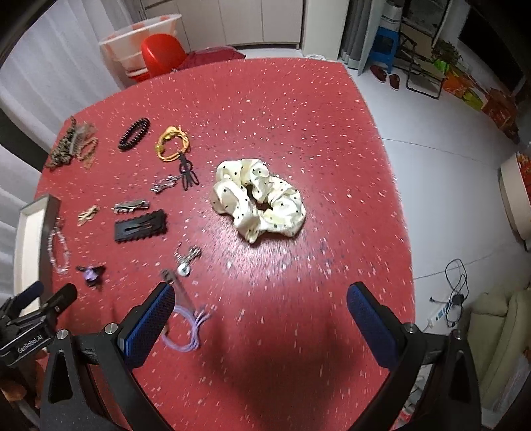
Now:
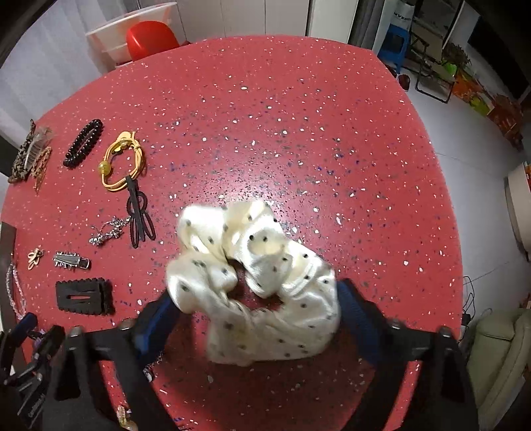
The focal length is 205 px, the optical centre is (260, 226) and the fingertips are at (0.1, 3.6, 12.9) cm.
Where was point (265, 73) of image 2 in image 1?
[261, 89]
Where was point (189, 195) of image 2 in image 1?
[219, 161]
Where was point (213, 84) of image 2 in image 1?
[227, 97]
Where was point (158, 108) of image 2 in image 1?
[192, 112]
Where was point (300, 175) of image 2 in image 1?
[280, 149]
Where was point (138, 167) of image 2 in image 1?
[185, 147]
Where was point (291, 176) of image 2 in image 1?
[275, 150]
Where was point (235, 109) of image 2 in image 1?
[243, 114]
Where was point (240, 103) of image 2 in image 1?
[246, 110]
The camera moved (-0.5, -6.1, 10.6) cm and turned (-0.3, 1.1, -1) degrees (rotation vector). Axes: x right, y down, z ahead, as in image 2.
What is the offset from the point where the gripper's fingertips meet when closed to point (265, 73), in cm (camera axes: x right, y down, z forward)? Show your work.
In image 1: (261, 89)
Lens distortion: too large to triangulate
Depth by eye ≈ 17.2 cm
Right of the camera ≈ 0.6 cm
Down from the camera ≈ -16.2 cm
From the fingertips = (right, down, depth) − fingertips = (0.6, -16.2, 17.2) − (0.1, 3.6, 12.9) = (0.5, -19.8, 4.3) cm
Would the fingertips close on that exact spot? no
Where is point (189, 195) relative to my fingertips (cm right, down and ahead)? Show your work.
In image 1: (219, 161)
Lens distortion: too large to triangulate
Depth by eye ≈ 13.6 cm
Right of the camera ≈ -4.9 cm
Down from the camera ≈ -2.1 cm
From the fingertips = (right, down, depth) − fingertips = (-4.9, -2.1, 13.6) − (0.1, 3.6, 12.9) = (-5.0, -5.7, 0.7) cm
Would the fingertips close on that exact spot? no
